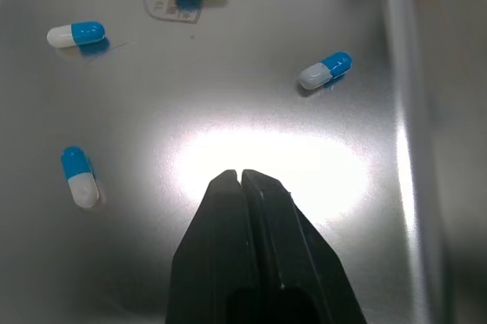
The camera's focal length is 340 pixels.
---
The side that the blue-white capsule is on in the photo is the left.
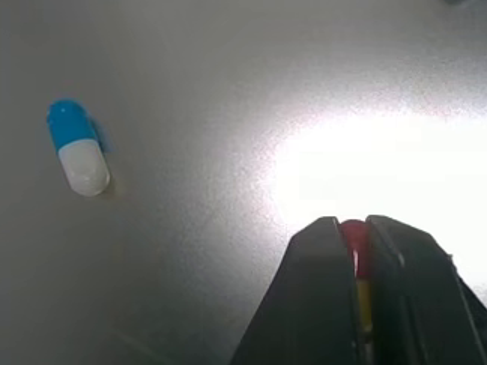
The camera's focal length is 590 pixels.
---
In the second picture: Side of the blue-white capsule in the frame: left.
